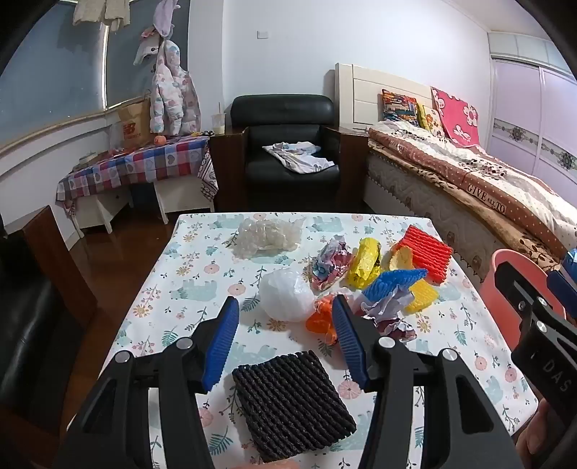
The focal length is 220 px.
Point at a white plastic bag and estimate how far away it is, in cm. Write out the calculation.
Location: (287, 298)
Opposite edges: (259, 294), (313, 294)
Apparent size = 313 - 259 = 54 px
True size ≈ 5.6 cm
Depth = focal length × true size / apparent size = 220 × 5.6 / 54 = 22.8 cm
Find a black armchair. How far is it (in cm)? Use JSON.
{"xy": [253, 181], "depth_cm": 118.5}
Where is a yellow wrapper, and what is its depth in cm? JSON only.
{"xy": [365, 266], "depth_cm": 28.4}
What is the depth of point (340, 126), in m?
1.561
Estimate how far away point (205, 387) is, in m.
0.061
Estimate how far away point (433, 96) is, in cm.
145.7
